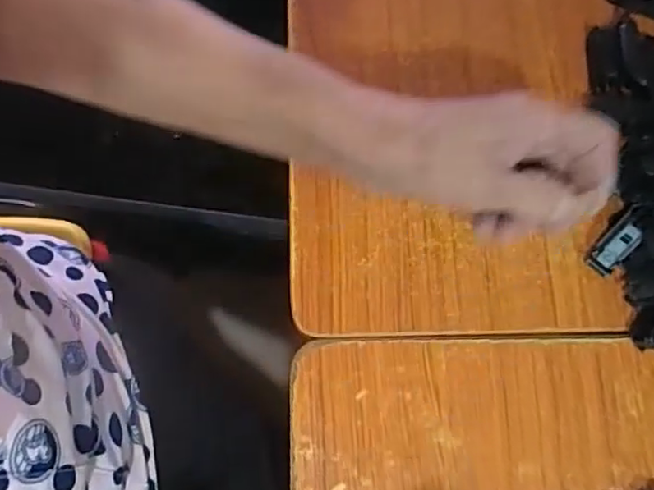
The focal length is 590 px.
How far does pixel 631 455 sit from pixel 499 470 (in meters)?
0.076

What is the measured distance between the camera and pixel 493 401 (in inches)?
13.76

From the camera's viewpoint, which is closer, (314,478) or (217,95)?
(217,95)

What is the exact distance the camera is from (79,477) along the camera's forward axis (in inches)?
12.78

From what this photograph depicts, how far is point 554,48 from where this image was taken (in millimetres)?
402

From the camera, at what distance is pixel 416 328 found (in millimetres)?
358

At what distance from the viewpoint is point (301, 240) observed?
367mm

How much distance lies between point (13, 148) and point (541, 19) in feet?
2.808

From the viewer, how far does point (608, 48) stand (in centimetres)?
39.7

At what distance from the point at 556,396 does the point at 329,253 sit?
0.514 ft

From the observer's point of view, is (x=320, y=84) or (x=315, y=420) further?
(x=315, y=420)

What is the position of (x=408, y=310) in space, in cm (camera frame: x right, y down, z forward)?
(4.9, 3.9, 36.1)

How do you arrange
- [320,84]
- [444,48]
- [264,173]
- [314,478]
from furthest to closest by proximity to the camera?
[264,173] → [444,48] → [314,478] → [320,84]

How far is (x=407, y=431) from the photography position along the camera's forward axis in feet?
1.126

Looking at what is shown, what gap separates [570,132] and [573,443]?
18.4 cm

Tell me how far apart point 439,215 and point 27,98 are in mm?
821

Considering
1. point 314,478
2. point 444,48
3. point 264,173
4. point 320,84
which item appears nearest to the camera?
point 320,84

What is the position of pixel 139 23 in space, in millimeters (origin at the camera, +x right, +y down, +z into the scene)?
(-92, -108, 284)

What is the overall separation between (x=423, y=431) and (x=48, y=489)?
20.2cm

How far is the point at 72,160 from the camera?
0.972 metres

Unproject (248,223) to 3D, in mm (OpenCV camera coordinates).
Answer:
(-90, -25, 677)

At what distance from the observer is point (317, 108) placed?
268 millimetres

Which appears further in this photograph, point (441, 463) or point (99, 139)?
point (99, 139)
